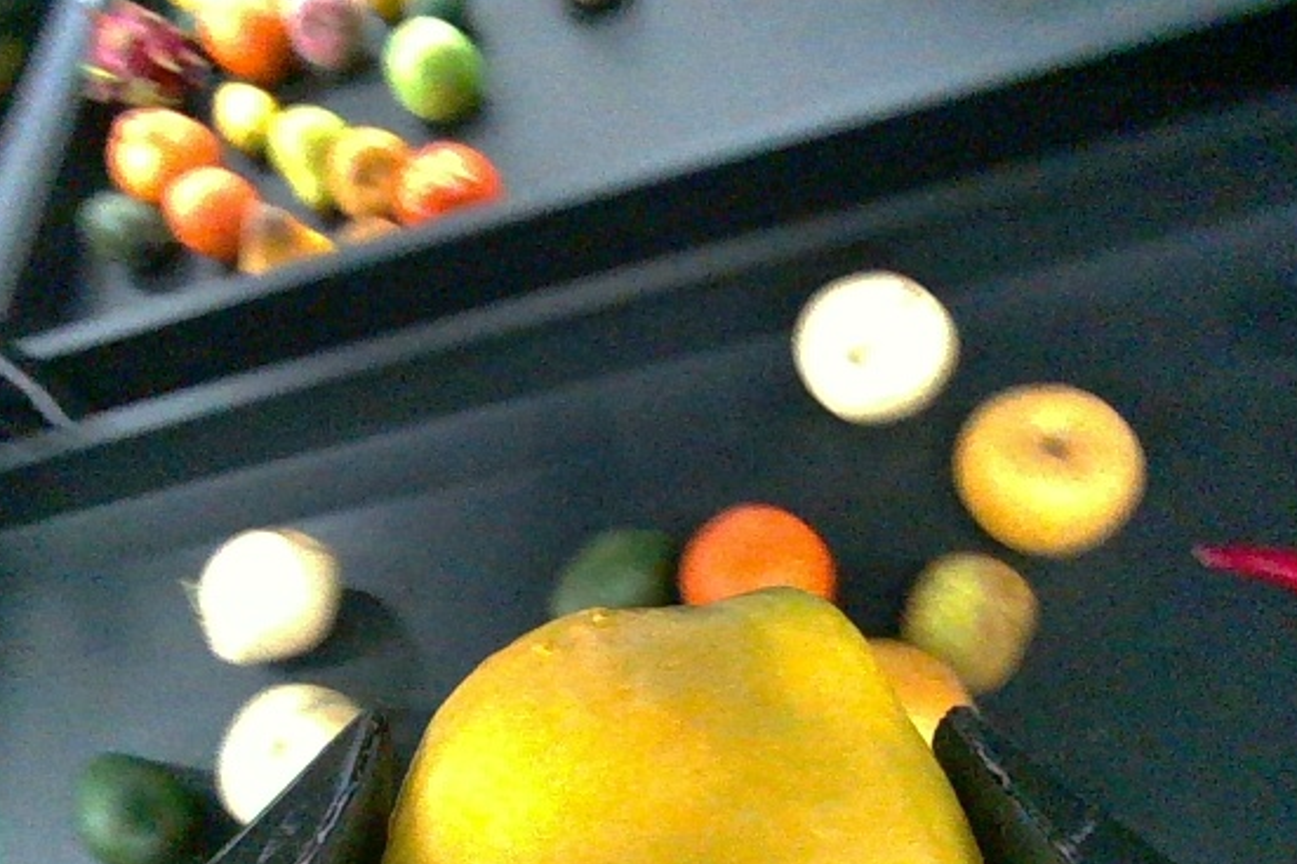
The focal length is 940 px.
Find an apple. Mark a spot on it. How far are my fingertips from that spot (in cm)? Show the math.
Where the fingertips would meet: at (652, 746), depth ≈ 10.0 cm
Apple: at (1046, 467), depth ≈ 44.0 cm
Forward = object depth - fingertip depth = 44.0 - 10.0 = 34.0 cm
Right of the fingertips ≈ 21.3 cm
Down from the fingertips ≈ -5.5 cm
Straight-line distance = sqrt(forward^2 + right^2 + down^2) = sqrt(34.0^2 + 21.3^2 + (-5.5)^2) = 40.5 cm
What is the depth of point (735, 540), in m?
0.467
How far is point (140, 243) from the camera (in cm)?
82.2
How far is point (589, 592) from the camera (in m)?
0.493
